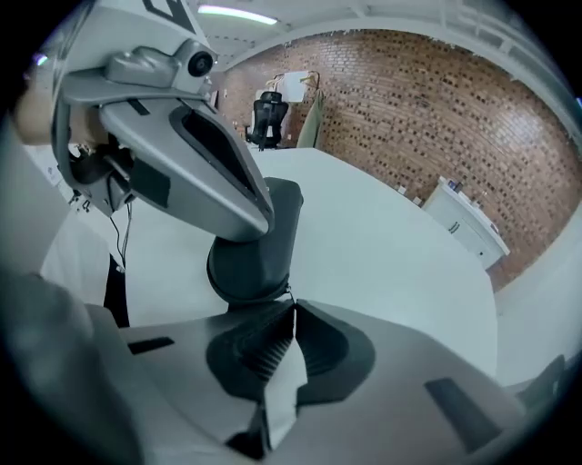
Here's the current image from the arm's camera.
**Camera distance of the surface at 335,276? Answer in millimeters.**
approximately 153mm

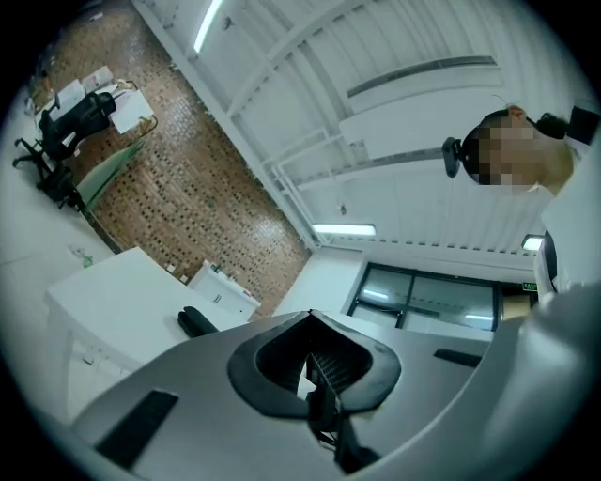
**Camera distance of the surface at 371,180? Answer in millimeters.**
approximately 1792mm

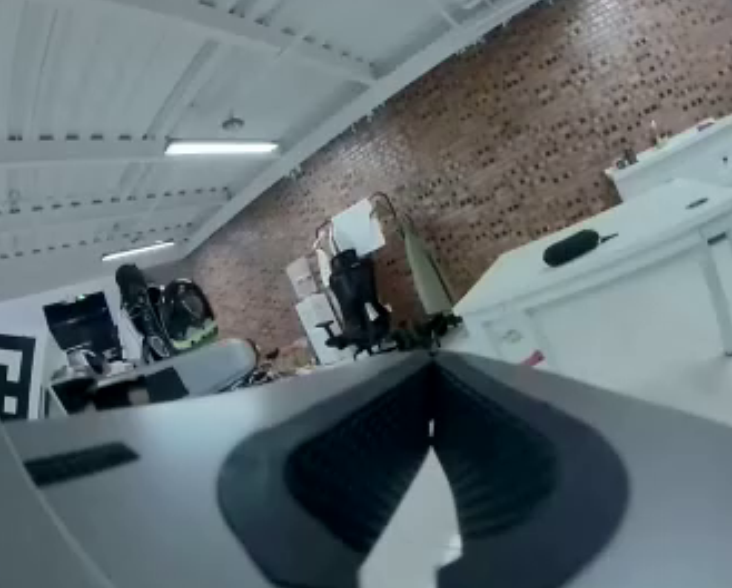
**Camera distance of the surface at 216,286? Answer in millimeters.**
approximately 5686mm

